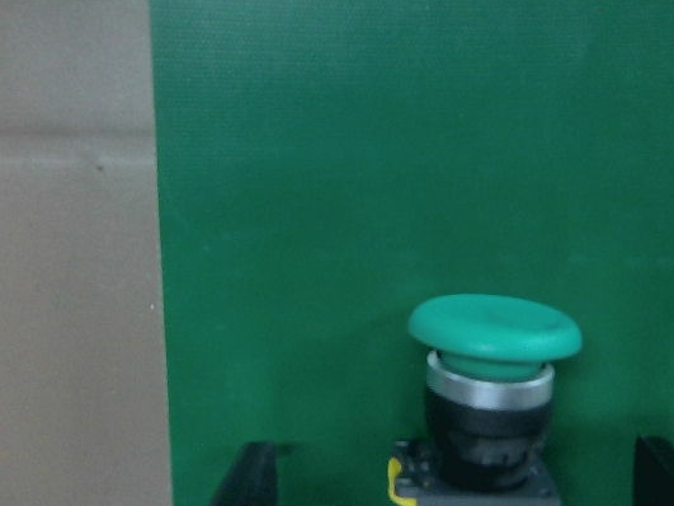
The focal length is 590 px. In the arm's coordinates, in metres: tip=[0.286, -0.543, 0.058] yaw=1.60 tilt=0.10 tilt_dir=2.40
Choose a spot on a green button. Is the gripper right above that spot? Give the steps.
Green button: at (494, 356)
Spot straight below the gripper: (453, 457)
Gap right in the image ~ 0.006 m
Gap up in the image ~ 0.033 m
Image right, in the arm's axes = (cos(yaw), sin(yaw)) = (cos(1.60), sin(1.60)) = (-0.029, 1.000)
Image up, in the arm's axes = (-sin(yaw), cos(yaw)) = (-1.000, -0.029)
Move = gap right * image right + gap up * image up = 0.006 * (-0.029, 1.000) + 0.033 * (-1.000, -0.029) = (-0.033, 0.005) m
Goal = tip + move = (0.286, -0.543) + (-0.033, 0.005) = (0.253, -0.538) m
Distance to move = sqrt((-0.033)**2 + 0.005**2) = 0.033 m
Lined up (within 0.02 m)? 0.033 >= 0.02, so no
